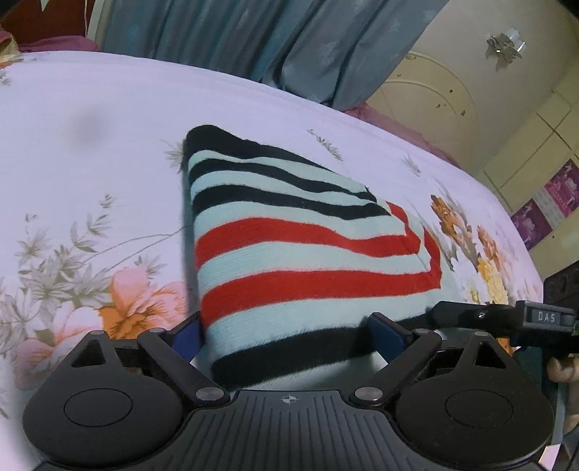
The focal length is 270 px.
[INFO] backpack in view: no
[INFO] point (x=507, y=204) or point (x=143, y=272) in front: point (x=143, y=272)
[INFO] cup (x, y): no cup visible
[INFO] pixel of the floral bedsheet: (x=91, y=145)
